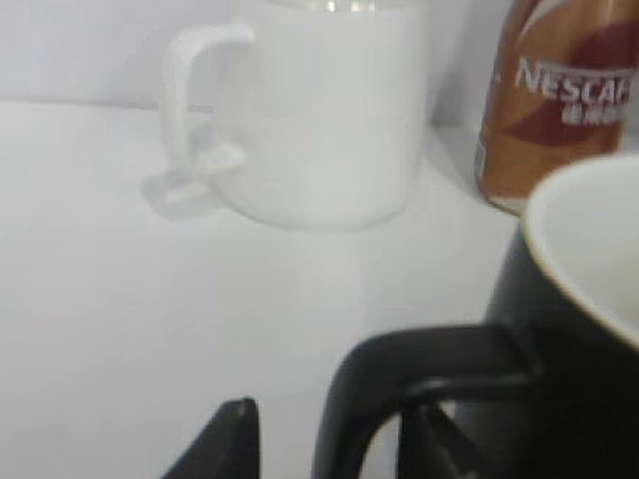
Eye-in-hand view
Which of the spot at <50, 384> or the black cup at <635, 372> is the shorter distance from the camera?
1: the spot at <50, 384>
2: the black cup at <635, 372>
2
Which of the spot at <159, 138> or the spot at <397, 128> is the shorter distance from the camera?
1: the spot at <159, 138>
2: the spot at <397, 128>
2
Which of the spot at <85, 325> or the spot at <19, 27> is the shorter distance from the camera?
1: the spot at <85, 325>
2: the spot at <19, 27>
1
